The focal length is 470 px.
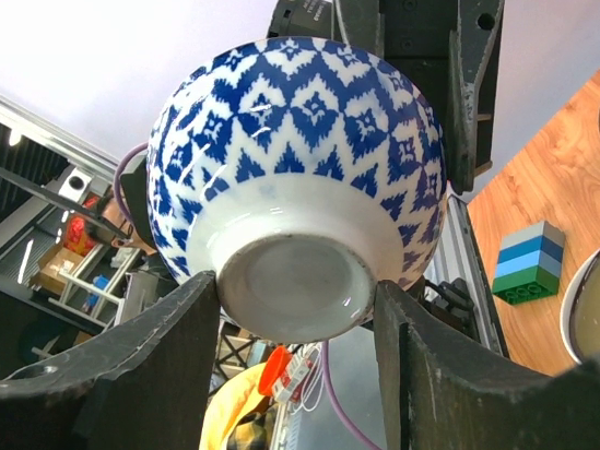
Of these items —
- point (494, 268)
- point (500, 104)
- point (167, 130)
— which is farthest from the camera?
point (500, 104)

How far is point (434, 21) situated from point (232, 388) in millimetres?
1313

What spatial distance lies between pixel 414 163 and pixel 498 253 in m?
0.450

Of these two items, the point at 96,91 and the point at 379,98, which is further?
the point at 96,91

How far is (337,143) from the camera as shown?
133 millimetres

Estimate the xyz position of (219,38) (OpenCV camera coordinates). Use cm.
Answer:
(-12.2, -28.4, 71.7)

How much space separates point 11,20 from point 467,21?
81.2cm

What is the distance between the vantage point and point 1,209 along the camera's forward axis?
4.333m

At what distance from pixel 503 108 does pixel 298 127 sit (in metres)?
0.663

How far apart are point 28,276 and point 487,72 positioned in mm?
4720

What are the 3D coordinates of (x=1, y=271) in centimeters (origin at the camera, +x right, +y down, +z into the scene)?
(-259.0, 40.4, 413.5)

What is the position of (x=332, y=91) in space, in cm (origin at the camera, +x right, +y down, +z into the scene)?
(1.0, -3.9, 13.7)

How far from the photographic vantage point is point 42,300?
13.735ft

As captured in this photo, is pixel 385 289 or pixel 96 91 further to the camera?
pixel 96 91

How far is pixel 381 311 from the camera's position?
13.2cm

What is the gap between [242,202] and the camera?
0.135 metres

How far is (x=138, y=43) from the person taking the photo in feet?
2.439

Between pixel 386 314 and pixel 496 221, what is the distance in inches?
22.88

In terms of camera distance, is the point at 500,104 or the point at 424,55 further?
the point at 500,104

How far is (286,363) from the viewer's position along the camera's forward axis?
3.259ft

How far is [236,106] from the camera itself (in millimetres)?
137

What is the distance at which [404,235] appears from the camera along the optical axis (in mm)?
148

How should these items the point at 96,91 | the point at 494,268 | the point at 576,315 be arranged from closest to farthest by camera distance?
1. the point at 576,315
2. the point at 494,268
3. the point at 96,91
